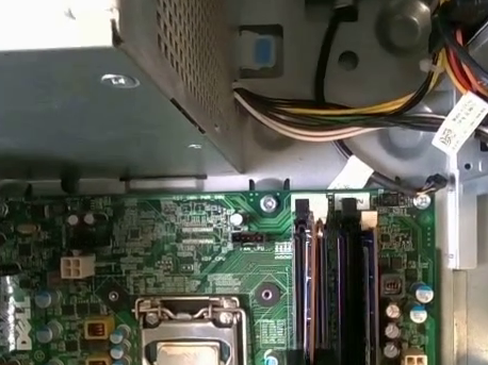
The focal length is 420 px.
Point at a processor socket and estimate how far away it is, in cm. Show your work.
Location: (193, 333)
Endpoints: (142, 358), (245, 348)
Span in pixels = √((245 - 142)² + (358 - 348)²) = 103 px
True span ≈ 5.0 cm
Distance = focal length · true span / span in pixels = 420 · 5.0 / 103 = 20.4 cm
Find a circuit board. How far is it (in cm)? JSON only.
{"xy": [55, 284], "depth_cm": 20.3}
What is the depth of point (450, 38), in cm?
14.2
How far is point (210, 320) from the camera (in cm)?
20.0
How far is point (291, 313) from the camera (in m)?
0.202
